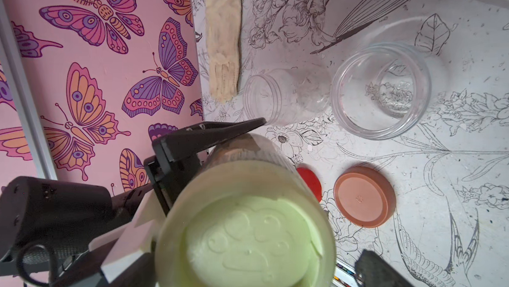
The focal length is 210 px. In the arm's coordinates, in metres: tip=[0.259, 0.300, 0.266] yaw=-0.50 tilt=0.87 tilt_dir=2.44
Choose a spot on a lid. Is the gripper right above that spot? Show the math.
Lid: pixel (247, 247)
Going straight down, the gripper lands at: (258, 265)
Gap right in the picture ≈ -0.001 m
Gap up in the picture ≈ 0.011 m
Picture right, in the arm's axes = (cos(yaw), sin(yaw)) = (cos(-0.50), sin(-0.50)) = (0.878, -0.479)
Picture up, in the arm's axes = (-sin(yaw), cos(yaw)) = (0.479, 0.878)
Move = gap right * picture right + gap up * picture up = -0.001 * (0.878, -0.479) + 0.011 * (0.479, 0.878) = (0.004, 0.010) m
Goal = tip + move = (0.259, 0.300) + (0.004, 0.010) = (0.263, 0.310) m
Length of the move = sqrt(0.004^2 + 0.010^2) = 0.011 m
Lined up (within 0.02 m)? 0.011 < 0.02, so yes
